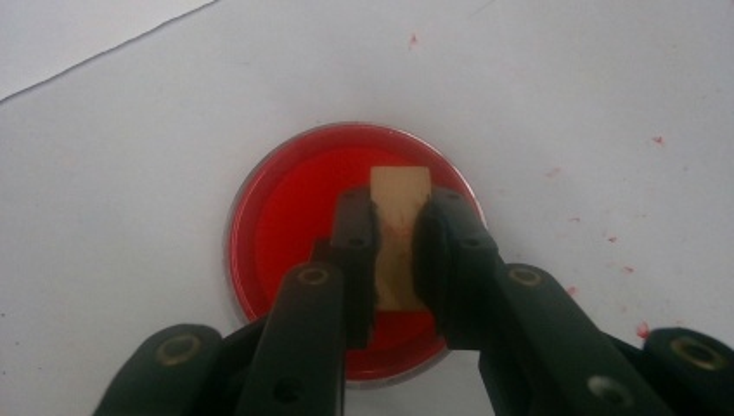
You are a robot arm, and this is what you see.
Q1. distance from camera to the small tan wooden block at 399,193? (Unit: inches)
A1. 3.7 in

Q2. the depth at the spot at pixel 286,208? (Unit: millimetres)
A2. 114 mm

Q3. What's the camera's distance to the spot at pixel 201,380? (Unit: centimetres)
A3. 5.3 cm

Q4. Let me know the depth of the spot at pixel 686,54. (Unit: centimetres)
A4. 15.5 cm

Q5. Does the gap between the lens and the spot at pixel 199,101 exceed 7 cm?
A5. yes

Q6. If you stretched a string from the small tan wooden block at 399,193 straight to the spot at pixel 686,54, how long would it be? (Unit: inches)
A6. 5.9 in

